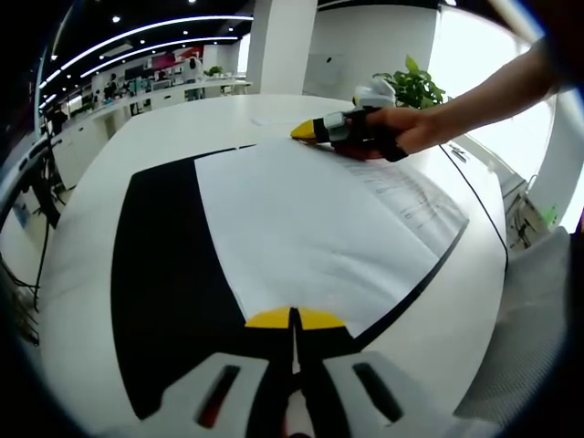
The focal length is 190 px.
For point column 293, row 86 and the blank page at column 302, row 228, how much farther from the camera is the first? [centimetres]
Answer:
227.6 cm
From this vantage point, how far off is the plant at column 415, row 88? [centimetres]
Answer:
57.7 cm
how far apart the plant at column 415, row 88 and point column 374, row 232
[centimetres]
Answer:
85.3 cm
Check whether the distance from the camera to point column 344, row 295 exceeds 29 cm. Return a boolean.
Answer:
false
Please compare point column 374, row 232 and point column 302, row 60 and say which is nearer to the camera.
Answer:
point column 374, row 232
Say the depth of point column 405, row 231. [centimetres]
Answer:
18.6 cm
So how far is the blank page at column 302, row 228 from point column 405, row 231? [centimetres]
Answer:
11.5 cm
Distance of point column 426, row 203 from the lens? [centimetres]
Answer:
23.5 cm
